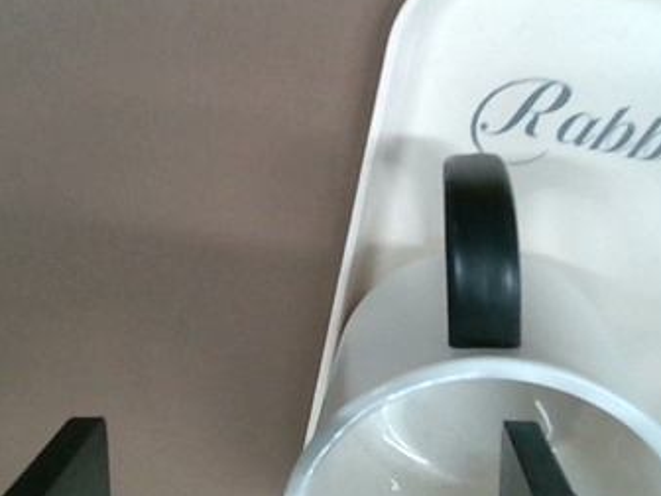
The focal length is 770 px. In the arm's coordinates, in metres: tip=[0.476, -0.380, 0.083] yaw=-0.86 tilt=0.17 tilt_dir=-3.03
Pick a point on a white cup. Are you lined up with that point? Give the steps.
White cup: at (394, 361)
Spot straight below the gripper: (303, 467)
Offset right in the picture ≈ 0.020 m
Offset up in the picture ≈ 0.020 m
Picture right, in the arm's axes = (cos(yaw), sin(yaw)) = (cos(-0.86), sin(-0.86)) = (0.652, -0.758)
Picture up, in the arm's axes = (-sin(yaw), cos(yaw)) = (0.758, 0.652)
Move = offset right · picture right + offset up · picture up = 0.020 · (0.652, -0.758) + 0.020 · (0.758, 0.652) = (0.028, -0.002) m
New position = tip + move = (0.476, -0.380) + (0.028, -0.002) = (0.504, -0.382) m
Distance to move = √(0.028² + (-0.002)²) = 0.028 m
Lined up (within 0.02 m)? 0.028 ≥ 0.02, so no
